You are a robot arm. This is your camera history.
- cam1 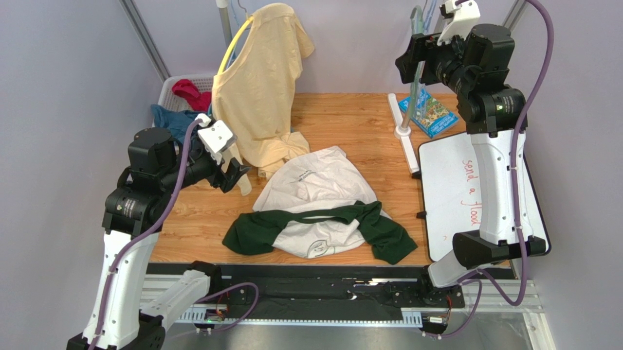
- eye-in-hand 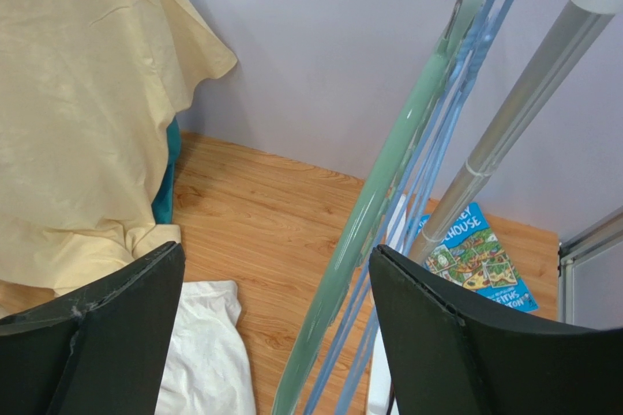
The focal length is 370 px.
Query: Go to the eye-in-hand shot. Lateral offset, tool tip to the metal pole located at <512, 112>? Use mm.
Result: 133 millimeters to the right
